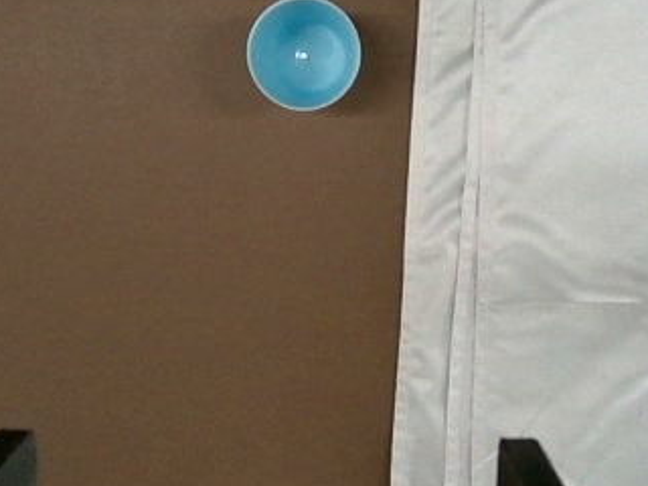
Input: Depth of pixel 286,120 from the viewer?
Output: Roughly 24.0 inches
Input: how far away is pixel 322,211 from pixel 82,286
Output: Roughly 8.1 inches
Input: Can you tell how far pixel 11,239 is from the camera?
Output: Roughly 25.1 inches
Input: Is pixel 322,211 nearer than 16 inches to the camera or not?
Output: Nope
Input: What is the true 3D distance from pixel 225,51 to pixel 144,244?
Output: Roughly 6.6 inches
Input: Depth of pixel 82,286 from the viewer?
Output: Roughly 25.2 inches
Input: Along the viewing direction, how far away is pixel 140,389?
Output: Roughly 25.8 inches
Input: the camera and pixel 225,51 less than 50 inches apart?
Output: Yep
